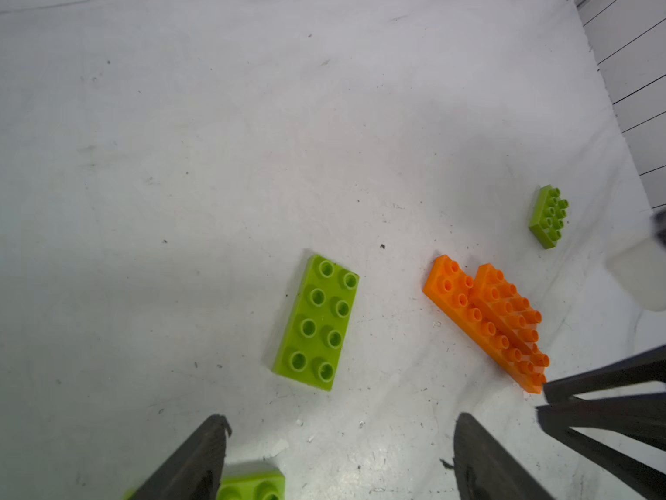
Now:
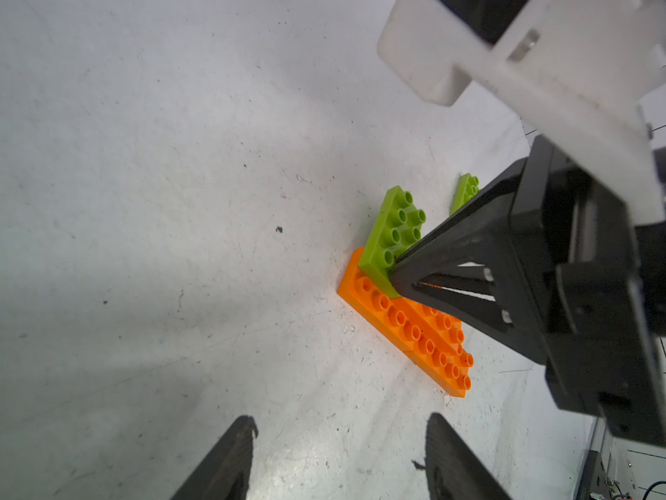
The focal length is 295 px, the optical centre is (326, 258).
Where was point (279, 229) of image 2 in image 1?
[382, 246]
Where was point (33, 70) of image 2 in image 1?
[247, 158]
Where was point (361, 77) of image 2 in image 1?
[442, 114]
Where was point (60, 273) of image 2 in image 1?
[265, 277]
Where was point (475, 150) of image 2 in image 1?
[557, 160]
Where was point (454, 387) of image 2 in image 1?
[528, 383]
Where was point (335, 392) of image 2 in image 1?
[427, 372]
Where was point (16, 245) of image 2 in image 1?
[246, 261]
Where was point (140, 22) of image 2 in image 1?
[294, 113]
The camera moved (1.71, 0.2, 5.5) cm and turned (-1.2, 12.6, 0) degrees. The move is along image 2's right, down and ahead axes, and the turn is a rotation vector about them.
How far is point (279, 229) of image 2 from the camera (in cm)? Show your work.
In image 1: (382, 246)
Lens distortion: small
Without the rotation = (382, 246) rotated by (1.2, -12.6, 0) degrees = (316, 240)
Disparity in x = 316 - 279 = 37 px
Pixels from centre = 316 - 326 = -10 px
Depth = (focal length * move right - pixels from centre * move ahead) / disparity = (295 * 1.71 - (-10) * 5.5) / 37 = (504.45 - (-55)) / 37 = 559.45 / 37 = 15.1 cm
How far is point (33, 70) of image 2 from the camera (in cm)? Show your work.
In image 1: (247, 158)
Lens distortion: small, but non-square pixels can throw off triangulation
Depth ~ 9.8 cm
